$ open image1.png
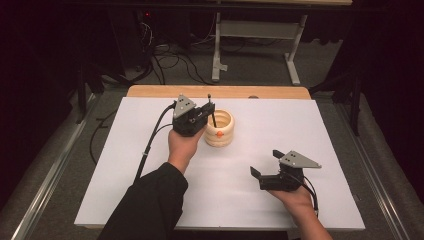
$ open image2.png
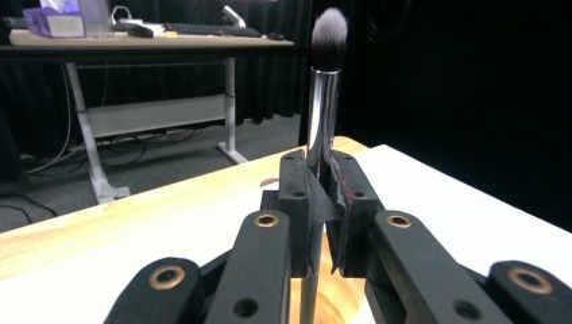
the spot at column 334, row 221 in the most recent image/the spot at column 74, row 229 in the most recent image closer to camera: The spot at column 334, row 221 in the most recent image
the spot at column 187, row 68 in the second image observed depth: 156.3 cm
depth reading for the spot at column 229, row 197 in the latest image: 40.8 cm
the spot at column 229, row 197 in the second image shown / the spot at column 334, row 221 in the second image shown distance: 33.7 cm
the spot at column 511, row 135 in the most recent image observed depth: 94.7 cm
